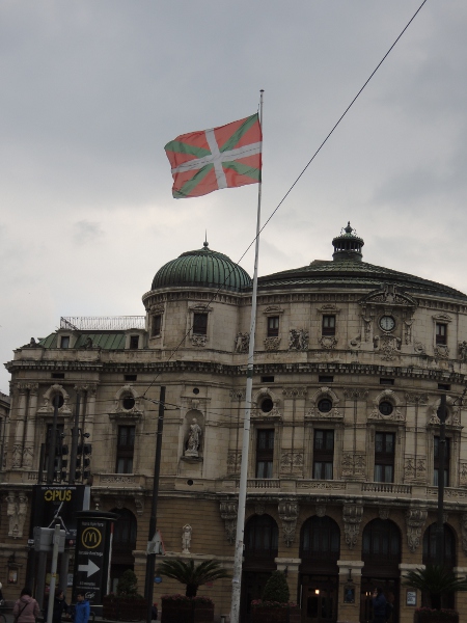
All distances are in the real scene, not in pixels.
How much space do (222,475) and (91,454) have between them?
30.6 feet

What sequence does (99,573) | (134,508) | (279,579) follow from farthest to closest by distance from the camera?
(134,508) > (279,579) > (99,573)

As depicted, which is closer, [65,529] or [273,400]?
[65,529]

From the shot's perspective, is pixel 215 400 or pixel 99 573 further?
pixel 215 400

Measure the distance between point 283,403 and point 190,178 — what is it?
3073 centimetres

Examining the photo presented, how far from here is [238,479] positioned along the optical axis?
76875 mm

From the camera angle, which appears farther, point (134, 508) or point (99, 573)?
point (134, 508)

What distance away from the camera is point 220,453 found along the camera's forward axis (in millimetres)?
78562

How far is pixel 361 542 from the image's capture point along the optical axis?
243 feet

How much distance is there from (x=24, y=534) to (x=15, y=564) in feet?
7.11

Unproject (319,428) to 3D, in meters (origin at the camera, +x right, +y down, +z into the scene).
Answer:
(5.72, 7.80, 76.75)

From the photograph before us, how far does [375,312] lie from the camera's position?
7875 cm

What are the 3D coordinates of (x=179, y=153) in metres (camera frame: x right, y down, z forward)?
(-2.38, -6.90, 50.09)

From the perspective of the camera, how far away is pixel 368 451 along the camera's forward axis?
76.0m

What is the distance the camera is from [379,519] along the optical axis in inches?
2948

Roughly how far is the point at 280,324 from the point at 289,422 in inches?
278

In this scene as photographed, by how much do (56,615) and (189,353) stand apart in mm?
37062

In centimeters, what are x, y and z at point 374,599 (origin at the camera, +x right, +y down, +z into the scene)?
(531, 1087, 4338)

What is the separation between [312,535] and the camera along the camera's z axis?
246 ft

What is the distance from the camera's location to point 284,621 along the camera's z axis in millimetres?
55031

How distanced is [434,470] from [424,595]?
8.35 m

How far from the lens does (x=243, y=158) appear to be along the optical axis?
49594mm

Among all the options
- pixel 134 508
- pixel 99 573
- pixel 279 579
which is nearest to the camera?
pixel 99 573
